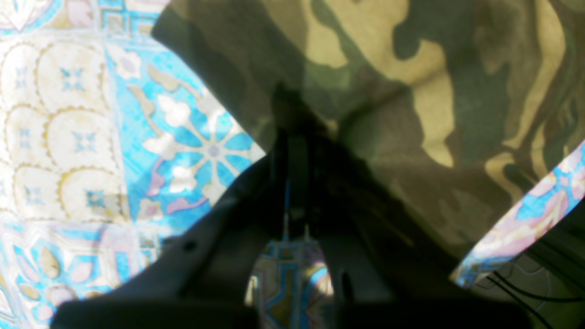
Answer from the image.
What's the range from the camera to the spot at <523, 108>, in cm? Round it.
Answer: 12 cm
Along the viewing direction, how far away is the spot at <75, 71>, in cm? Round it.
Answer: 11 cm
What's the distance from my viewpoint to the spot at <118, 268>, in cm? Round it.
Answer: 14 cm
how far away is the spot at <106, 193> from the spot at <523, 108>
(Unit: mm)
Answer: 217 mm
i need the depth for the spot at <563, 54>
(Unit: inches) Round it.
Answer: 5 in
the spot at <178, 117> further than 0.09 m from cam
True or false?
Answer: true
